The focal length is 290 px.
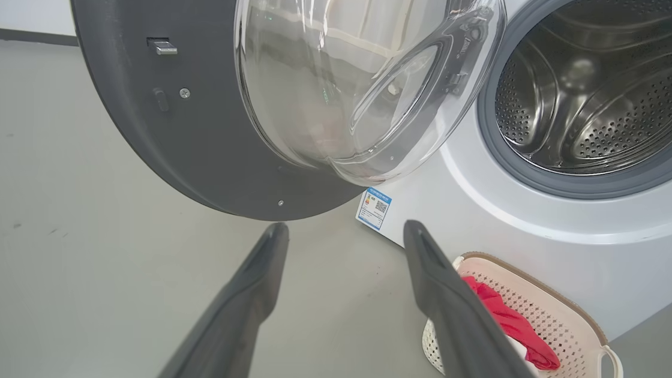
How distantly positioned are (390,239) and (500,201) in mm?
260

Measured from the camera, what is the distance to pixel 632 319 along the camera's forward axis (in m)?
0.47

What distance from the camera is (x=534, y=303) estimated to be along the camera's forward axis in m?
0.56

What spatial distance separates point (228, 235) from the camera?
0.61 meters

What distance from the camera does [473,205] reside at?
0.61 m

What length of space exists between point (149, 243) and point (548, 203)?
2.446 feet

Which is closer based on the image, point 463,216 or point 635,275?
point 635,275

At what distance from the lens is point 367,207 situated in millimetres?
692

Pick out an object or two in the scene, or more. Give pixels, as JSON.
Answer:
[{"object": "drum", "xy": [597, 81]}]

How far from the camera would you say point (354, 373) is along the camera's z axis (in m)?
0.47

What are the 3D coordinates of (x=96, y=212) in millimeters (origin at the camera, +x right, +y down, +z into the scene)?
(-465, 45, 567)

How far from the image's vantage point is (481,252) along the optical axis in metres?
0.59

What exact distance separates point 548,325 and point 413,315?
273 millimetres

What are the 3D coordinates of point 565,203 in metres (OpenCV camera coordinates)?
(0.410, 0.025, 0.500)

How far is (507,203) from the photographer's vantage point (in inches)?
21.92

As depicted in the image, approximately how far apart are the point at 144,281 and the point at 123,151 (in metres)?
0.37
